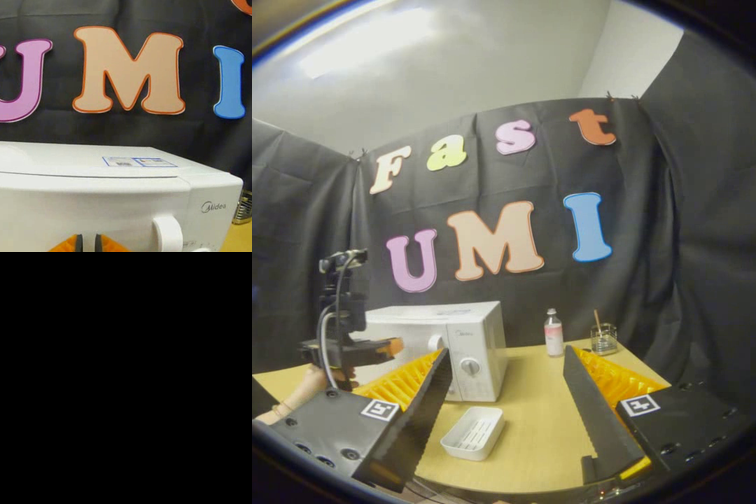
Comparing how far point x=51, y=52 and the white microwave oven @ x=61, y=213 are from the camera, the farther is point x=51, y=52.
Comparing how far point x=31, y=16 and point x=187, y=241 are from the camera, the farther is point x=31, y=16.
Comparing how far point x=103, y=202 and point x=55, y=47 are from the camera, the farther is point x=55, y=47.
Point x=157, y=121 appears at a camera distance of 25.6 inches.
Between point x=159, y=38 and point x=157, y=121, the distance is 12.1 inches.
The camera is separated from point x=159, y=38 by 25.1 inches.
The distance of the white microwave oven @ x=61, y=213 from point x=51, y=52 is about 23.2 inches.
